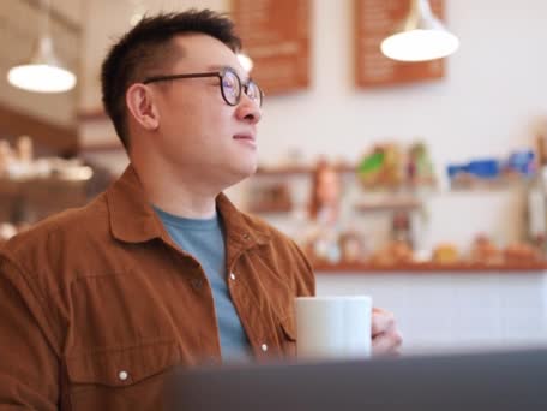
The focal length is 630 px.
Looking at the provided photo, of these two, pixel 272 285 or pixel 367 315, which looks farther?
pixel 272 285

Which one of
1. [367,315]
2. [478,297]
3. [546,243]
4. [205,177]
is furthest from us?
[546,243]

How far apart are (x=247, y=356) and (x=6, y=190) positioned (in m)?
4.68

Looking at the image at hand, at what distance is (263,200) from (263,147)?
46cm

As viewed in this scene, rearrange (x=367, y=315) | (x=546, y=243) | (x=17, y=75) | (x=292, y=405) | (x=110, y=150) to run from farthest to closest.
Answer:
1. (x=110, y=150)
2. (x=546, y=243)
3. (x=17, y=75)
4. (x=367, y=315)
5. (x=292, y=405)

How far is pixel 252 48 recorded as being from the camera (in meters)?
5.38

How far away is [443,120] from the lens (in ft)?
16.3

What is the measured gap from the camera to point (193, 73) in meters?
1.37

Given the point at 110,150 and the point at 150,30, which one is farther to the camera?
the point at 110,150

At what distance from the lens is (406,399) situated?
0.45 metres

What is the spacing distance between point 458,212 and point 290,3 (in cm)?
221

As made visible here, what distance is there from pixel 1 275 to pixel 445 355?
2.87 feet

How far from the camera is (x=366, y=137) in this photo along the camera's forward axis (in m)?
5.10

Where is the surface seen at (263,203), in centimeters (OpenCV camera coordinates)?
(-8, -1, 514)

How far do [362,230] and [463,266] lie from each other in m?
2.32

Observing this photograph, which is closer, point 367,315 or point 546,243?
point 367,315

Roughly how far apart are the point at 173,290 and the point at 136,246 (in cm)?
11

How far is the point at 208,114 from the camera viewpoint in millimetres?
1330

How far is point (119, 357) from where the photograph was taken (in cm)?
110

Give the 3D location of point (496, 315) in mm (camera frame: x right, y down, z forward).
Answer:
(927, 458, 2639)

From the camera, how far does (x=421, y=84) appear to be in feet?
16.5

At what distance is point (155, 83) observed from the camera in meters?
1.41

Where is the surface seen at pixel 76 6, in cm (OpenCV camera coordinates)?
(-195, -196, 615)
